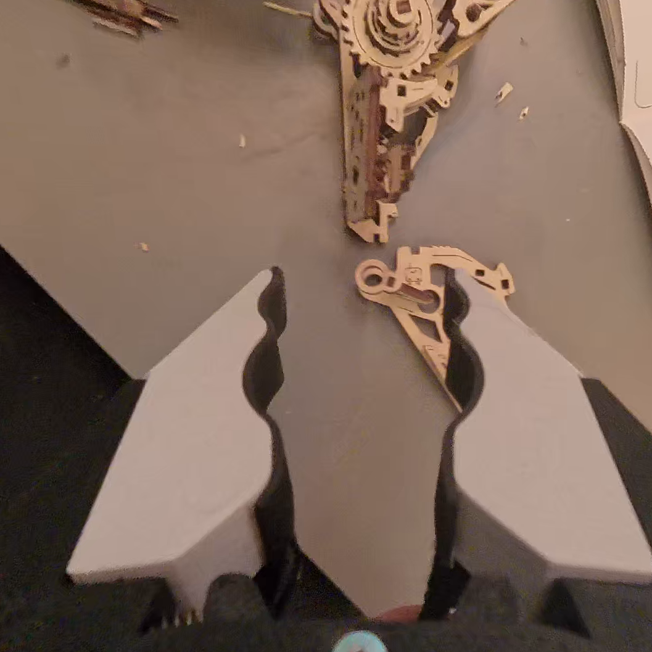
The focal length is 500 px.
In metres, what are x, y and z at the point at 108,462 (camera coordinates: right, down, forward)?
(-0.032, 0.021, 0.078)

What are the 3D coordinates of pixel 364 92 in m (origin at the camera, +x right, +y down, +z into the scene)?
(0.014, -0.078, 0.165)

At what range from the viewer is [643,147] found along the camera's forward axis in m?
0.192

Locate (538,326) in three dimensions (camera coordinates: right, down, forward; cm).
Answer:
(8.8, 0.0, 19.9)

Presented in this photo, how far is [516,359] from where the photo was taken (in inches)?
3.71

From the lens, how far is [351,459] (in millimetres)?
197

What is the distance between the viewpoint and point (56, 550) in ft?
0.219

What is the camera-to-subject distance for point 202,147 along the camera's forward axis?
0.658 feet

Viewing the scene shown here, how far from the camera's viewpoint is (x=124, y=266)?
0.654ft

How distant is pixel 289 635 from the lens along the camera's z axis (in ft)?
0.171

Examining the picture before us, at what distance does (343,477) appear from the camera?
0.647 feet

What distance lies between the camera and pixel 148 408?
0.088 meters
